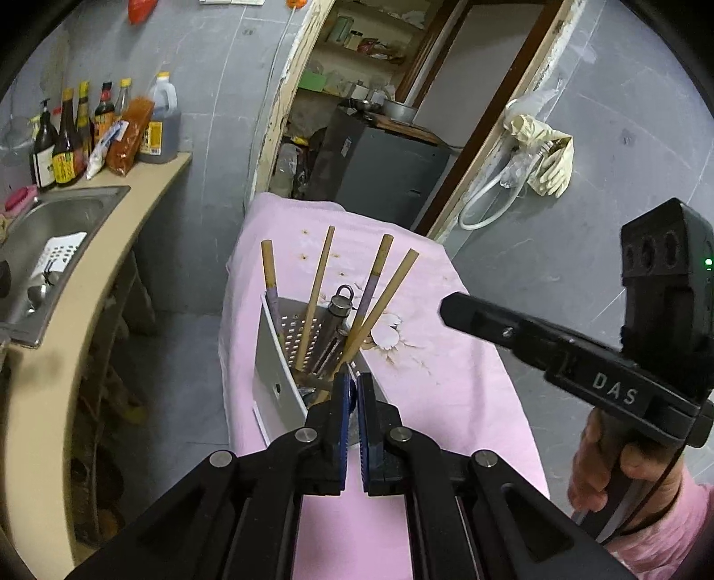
camera range to the white utensil holder at pixel (272, 357): 167 mm
the pink floral cloth at pixel (446, 370) distance from viewpoint: 423 mm
the spot at pixel (403, 118) depth value: 1164 mm
the spot at pixel (201, 287) distance from lens: 978 mm
depth at the spot at pixel (193, 172): 631 mm
farther from lens, the spot at pixel (503, 116) or the spot at pixel (521, 470): the spot at pixel (503, 116)
